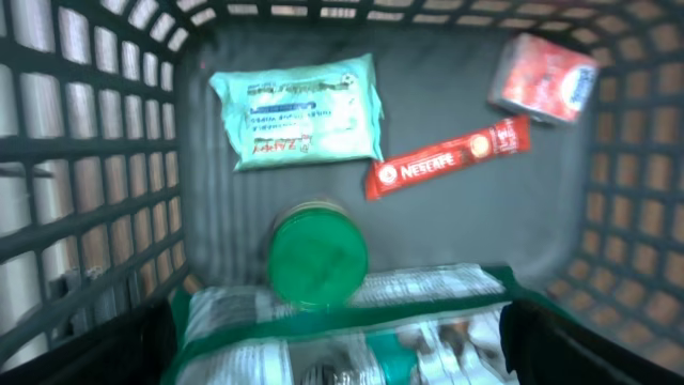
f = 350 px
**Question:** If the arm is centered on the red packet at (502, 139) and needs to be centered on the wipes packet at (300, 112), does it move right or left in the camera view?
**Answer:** left

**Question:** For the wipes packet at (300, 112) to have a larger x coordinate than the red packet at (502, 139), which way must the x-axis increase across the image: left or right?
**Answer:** left

